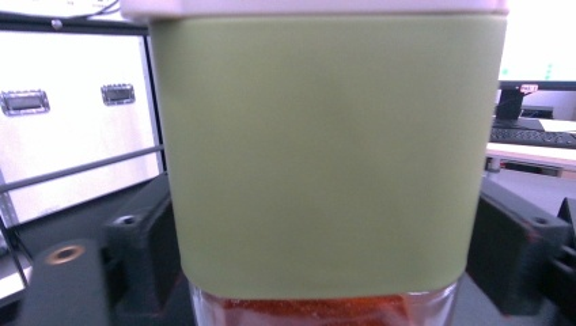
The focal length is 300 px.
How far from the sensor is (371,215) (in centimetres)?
5.5

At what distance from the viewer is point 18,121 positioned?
1.276 m

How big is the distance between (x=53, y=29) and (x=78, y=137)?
0.803 metres

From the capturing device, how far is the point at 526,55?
107.9cm

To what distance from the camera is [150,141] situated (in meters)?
1.735

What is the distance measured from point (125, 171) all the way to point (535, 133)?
1.928m

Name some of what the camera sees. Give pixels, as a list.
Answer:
- green band (319,148)

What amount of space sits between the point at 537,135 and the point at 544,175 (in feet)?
1.361

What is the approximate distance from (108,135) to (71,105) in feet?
0.699

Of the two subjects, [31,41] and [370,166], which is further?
[31,41]

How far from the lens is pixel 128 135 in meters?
1.631

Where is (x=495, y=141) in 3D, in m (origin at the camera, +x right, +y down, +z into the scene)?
(0.704, -0.073, 0.989)

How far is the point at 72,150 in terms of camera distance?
1441mm

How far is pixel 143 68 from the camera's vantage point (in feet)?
5.365

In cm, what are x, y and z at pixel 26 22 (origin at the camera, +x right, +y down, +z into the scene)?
(-68.1, -36.9, 76.7)

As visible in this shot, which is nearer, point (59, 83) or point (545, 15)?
point (545, 15)

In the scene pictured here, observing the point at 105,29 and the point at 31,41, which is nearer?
the point at 105,29

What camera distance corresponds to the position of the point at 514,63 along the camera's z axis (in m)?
1.104
